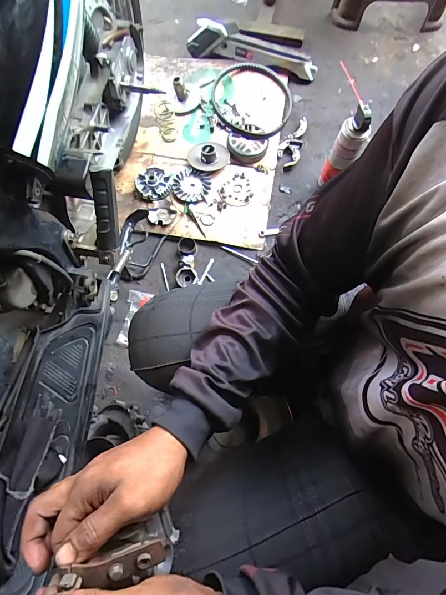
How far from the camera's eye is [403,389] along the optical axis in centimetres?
26.1

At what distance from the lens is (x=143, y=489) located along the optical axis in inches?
10.33

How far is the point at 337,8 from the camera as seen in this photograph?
106.4 cm

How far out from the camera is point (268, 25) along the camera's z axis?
3.439 feet

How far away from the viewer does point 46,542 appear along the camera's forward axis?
0.923 ft

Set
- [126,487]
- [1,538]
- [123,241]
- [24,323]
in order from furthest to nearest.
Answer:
[123,241] > [24,323] > [1,538] > [126,487]

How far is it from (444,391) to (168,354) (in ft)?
0.93

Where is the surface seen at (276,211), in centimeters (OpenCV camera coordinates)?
(14.8, -23.7, 92.4)

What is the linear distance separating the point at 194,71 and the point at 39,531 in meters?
1.18

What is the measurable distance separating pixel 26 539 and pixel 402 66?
1398mm

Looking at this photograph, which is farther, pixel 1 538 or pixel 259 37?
pixel 259 37

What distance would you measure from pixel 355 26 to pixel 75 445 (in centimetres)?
139.5

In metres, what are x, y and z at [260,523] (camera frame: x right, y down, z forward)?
(0.041, 0.245, 0.363)

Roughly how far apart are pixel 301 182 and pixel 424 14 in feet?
2.39

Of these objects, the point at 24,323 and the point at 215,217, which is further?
the point at 215,217

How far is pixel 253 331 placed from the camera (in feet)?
1.16

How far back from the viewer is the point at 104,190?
1.584 ft

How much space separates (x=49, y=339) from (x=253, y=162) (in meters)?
0.70

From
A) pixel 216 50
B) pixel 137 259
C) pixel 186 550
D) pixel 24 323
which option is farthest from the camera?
pixel 216 50

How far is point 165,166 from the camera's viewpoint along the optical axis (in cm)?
95.6

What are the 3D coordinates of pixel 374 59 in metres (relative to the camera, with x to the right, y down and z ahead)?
(0.483, -0.757, 1.064)

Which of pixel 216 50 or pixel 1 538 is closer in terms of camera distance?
pixel 1 538

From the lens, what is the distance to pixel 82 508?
0.27m
